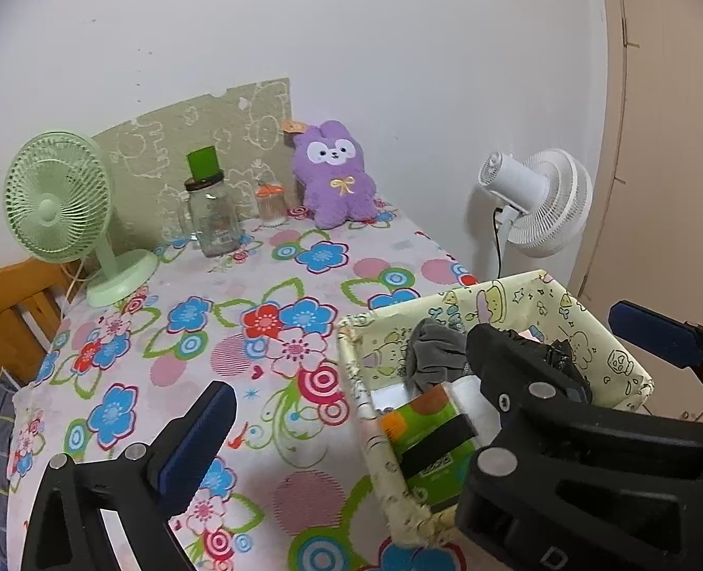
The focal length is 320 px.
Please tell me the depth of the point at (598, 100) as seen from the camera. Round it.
72 cm.
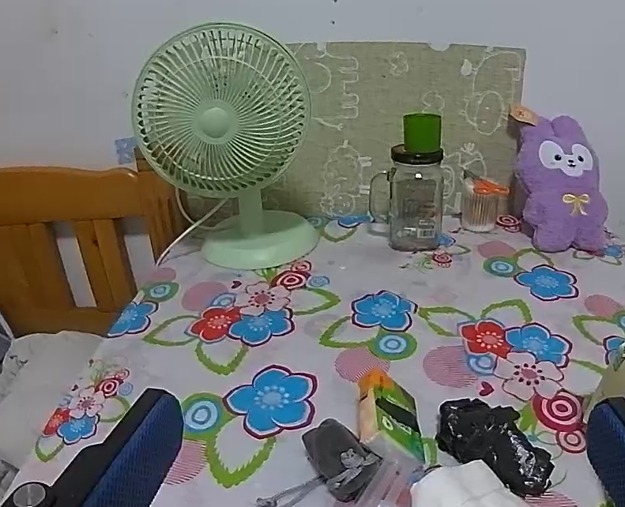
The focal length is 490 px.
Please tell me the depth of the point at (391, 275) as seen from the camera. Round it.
62 cm.
